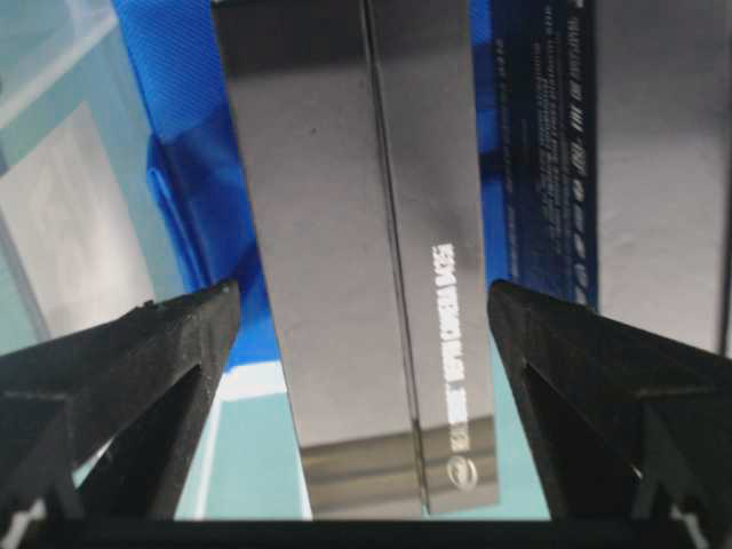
Query: What distance separates the spot at 329,272 from the camera?
Result: 16.5 centimeters.
Query: How much farther from the viewer is the spot at 442,376 than the spot at 361,73?
Result: 3.5 centimeters.
Query: Camera distance of the spot at 460,148?
Result: 15.4 centimeters.
Query: Estimate the camera's range to the spot at 394,340.
Result: 17.4 centimeters.
